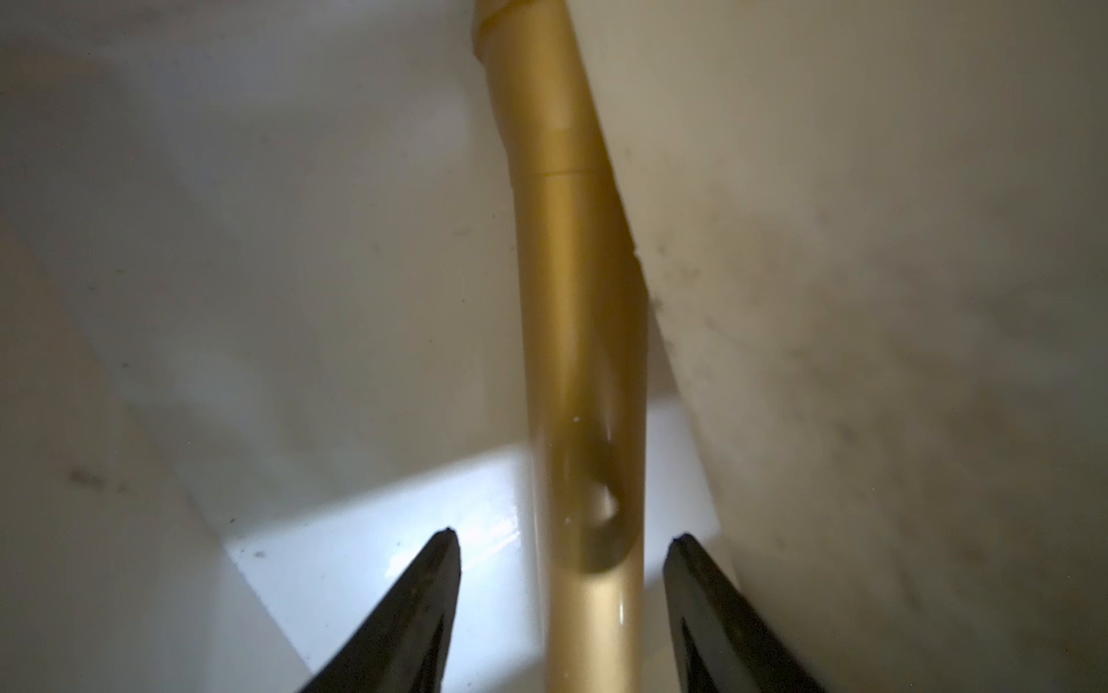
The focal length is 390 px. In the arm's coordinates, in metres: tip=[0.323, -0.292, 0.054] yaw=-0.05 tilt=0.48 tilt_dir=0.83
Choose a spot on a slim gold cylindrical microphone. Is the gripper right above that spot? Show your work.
Slim gold cylindrical microphone: pixel (579, 361)
Going straight down, the gripper lands at: (552, 545)
Gap right in the image ≈ 0.005 m
Gap up in the image ≈ 0.046 m
Image right, in the arm's axes = (cos(yaw), sin(yaw)) = (cos(-0.05), sin(-0.05)) = (0.999, -0.050)
Image up, in the arm's axes = (-sin(yaw), cos(yaw)) = (0.050, 0.999)
Move = gap right × image right + gap up × image up = 0.005 × (0.999, -0.050) + 0.046 × (0.050, 0.999) = (0.007, 0.046) m
Target = tip + move = (0.323, -0.292) + (0.007, 0.046) = (0.330, -0.246) m
Length of the move = √(0.007² + 0.046²) = 0.047 m
Lined up (within 0.02 m)? 0.047 ≥ 0.02, so no
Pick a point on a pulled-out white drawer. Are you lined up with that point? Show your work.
Pulled-out white drawer: pixel (270, 269)
Going straight down, the gripper lands at: (552, 545)
Gap right in the image ≈ -0.070 m
Gap up in the image ≈ 0.067 m
Image right, in the arm's axes = (cos(yaw), sin(yaw)) = (cos(-0.05), sin(-0.05)) = (0.999, -0.050)
Image up, in the arm's axes = (-sin(yaw), cos(yaw)) = (0.050, 0.999)
Move = gap right × image right + gap up × image up = -0.070 × (0.999, -0.050) + 0.067 × (0.050, 0.999) = (-0.067, 0.070) m
Target = tip + move = (0.323, -0.292) + (-0.067, 0.070) = (0.256, -0.222) m
Length of the move = √((-0.067)² + 0.070²) = 0.097 m
Lined up (within 0.02 m)? 0.097 ≥ 0.02, so no
